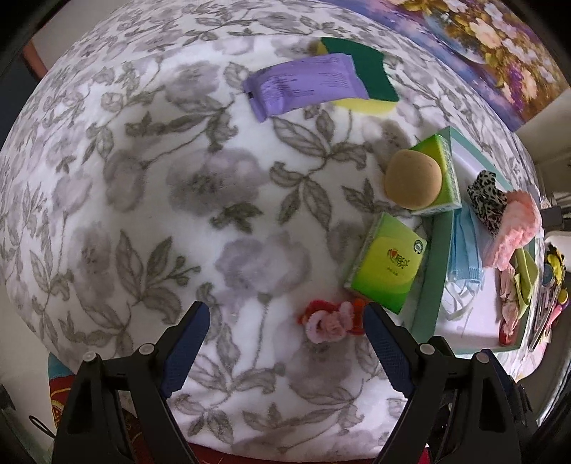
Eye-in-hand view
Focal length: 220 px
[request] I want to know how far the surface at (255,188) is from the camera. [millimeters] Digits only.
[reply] 159
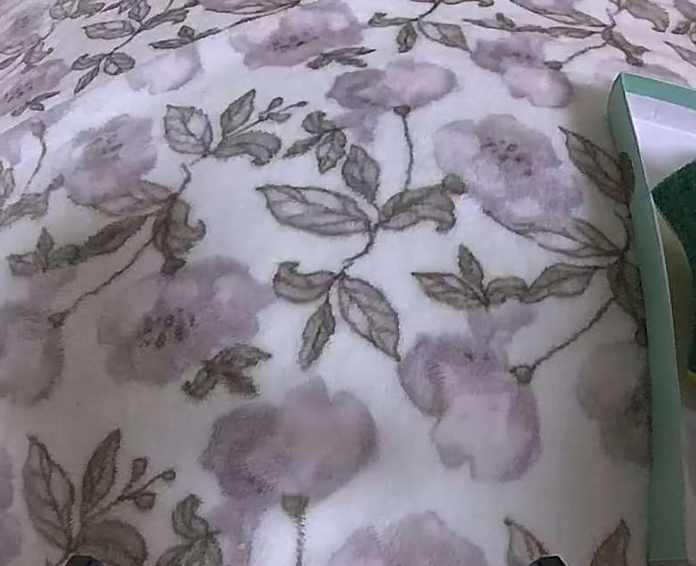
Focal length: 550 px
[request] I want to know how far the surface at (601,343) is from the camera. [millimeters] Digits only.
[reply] 206
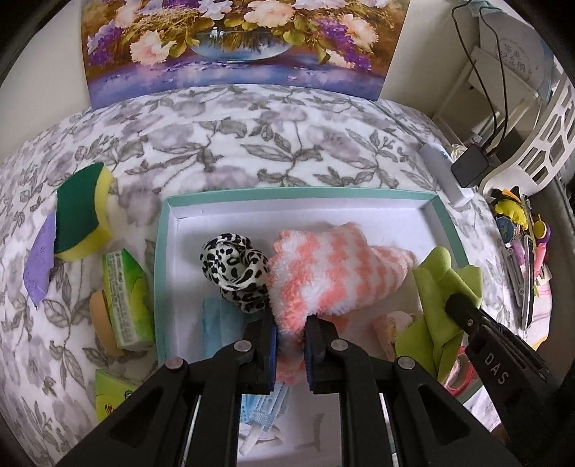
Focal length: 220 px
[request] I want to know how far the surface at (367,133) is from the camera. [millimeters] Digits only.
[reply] 293
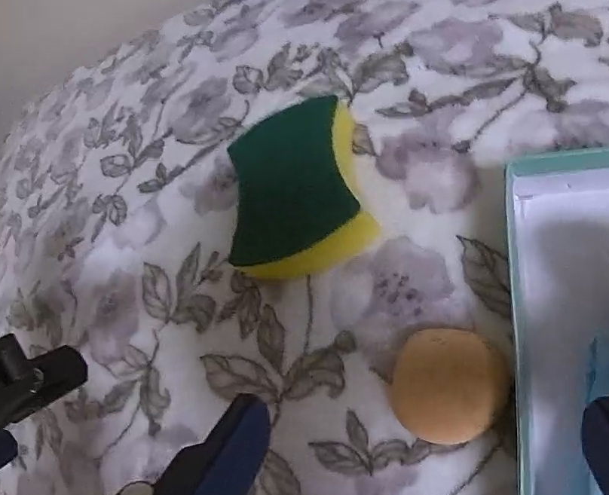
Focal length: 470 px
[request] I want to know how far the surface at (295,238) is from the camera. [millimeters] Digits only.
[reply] 227
